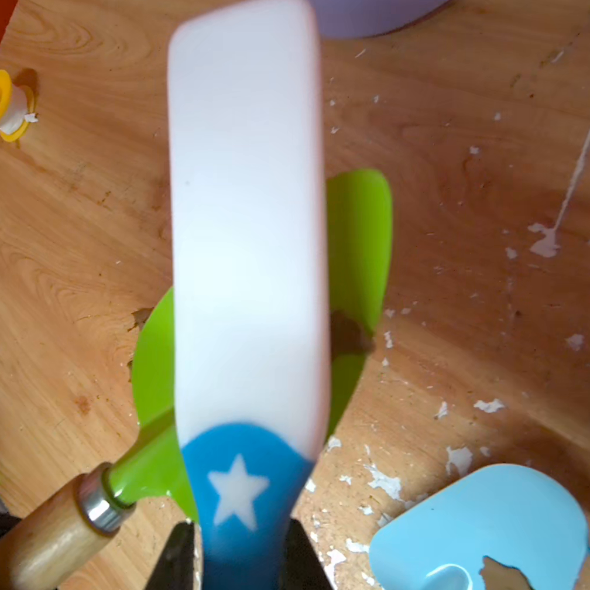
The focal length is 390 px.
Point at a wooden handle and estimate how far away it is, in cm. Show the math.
Position in the image: (53, 541)
Edges: (7, 533), (54, 589)
Span in pixels = √((54 − 7)² + (589 − 533)²) = 73 px
Physical span ≈ 2.2 cm
Depth = focal length × physical span / span in pixels = 390 × 2.2 / 73 = 11.8 cm
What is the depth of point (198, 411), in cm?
7.1
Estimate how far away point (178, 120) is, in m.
0.074
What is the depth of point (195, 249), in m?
0.073
